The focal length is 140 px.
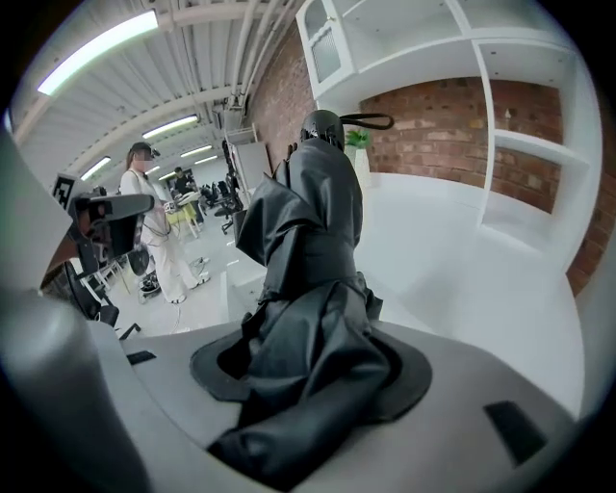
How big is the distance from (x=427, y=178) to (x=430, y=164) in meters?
0.09

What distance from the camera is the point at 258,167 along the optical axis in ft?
7.64

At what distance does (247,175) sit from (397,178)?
2409mm

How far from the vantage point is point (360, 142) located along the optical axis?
2.015 feet

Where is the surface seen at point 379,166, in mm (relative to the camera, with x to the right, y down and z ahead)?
(428, -480, 776)

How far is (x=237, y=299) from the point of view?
0.29 metres

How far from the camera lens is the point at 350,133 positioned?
2.006 feet

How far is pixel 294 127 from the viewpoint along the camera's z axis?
1397 millimetres

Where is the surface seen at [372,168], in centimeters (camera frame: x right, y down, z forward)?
(40.4, -48.4, 82.5)

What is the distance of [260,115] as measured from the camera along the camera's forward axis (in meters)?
2.03

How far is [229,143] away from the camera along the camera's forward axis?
7.411ft

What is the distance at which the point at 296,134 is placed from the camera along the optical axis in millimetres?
1406

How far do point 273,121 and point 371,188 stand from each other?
1985 mm

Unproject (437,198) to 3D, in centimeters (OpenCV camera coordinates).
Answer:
(52.2, -18.7, 46.7)

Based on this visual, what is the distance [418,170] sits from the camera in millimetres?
590
